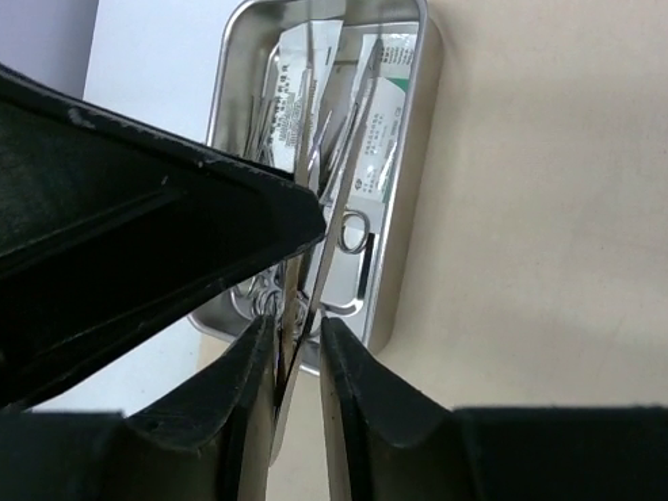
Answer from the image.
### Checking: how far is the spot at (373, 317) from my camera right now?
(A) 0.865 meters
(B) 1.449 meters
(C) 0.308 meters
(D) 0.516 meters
C

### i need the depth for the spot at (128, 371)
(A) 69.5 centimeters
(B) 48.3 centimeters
B

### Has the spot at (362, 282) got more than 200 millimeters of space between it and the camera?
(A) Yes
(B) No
A

